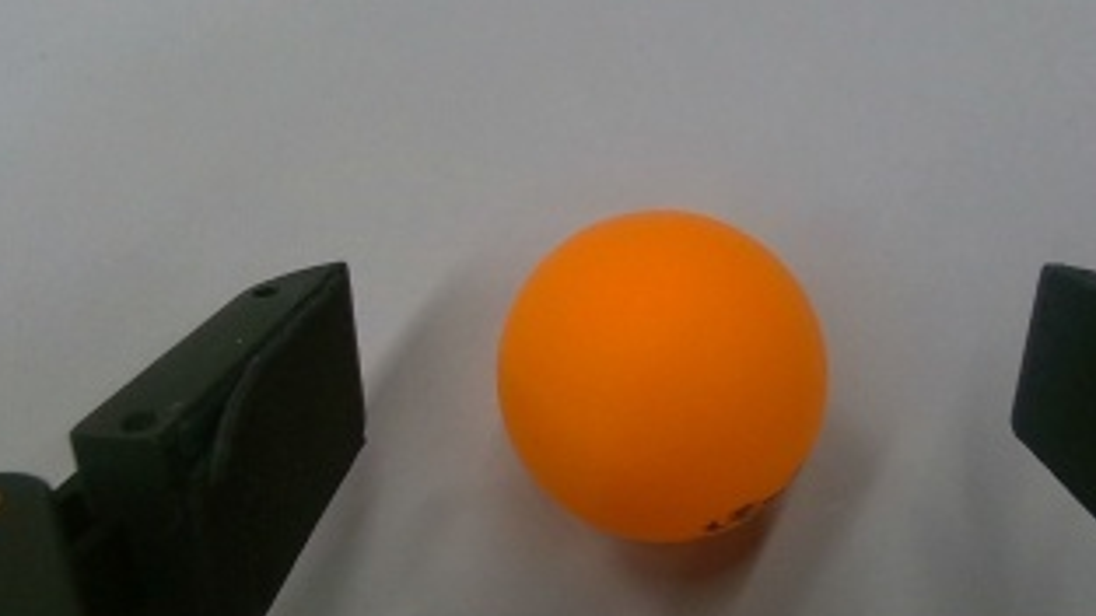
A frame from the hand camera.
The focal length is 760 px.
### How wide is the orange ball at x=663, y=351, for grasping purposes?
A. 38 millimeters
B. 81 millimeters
A

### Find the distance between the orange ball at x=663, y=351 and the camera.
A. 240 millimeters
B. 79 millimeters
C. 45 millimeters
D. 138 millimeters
B

